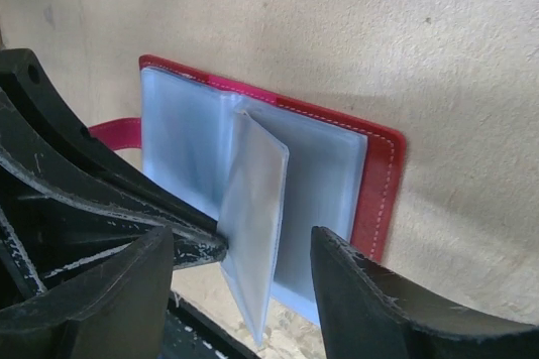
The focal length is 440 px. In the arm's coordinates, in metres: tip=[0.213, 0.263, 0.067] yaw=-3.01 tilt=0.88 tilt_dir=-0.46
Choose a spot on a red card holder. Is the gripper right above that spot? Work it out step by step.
Red card holder: pixel (119, 132)
Going straight down, the gripper lands at: (329, 192)
Error right in the picture ≈ -0.137 m
Error up in the picture ≈ -0.002 m
Picture right, in the arm's axes = (cos(yaw), sin(yaw)) = (cos(-3.01), sin(-3.01)) = (-0.991, -0.131)
Picture up, in the arm's axes = (-sin(yaw), cos(yaw)) = (0.131, -0.991)
Move = error right · picture right + error up · picture up = -0.137 · (-0.991, -0.131) + (-0.002) · (0.131, -0.991) = (0.136, 0.020) m
Goal = tip + move = (0.213, 0.263) + (0.136, 0.020) = (0.349, 0.283) m
Length of the move = √(0.136² + 0.020²) = 0.137 m
Lined up (within 0.02 m)? 0.137 ≥ 0.02, so no
